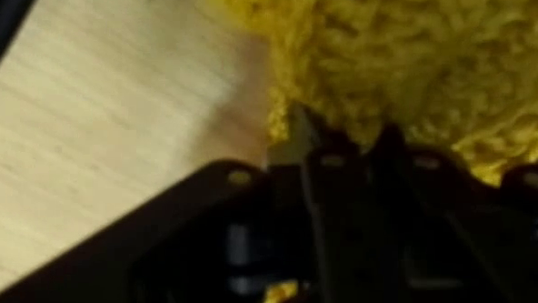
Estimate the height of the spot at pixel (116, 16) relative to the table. Roughly 0.000 meters
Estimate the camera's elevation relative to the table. Roughly 0.160 meters
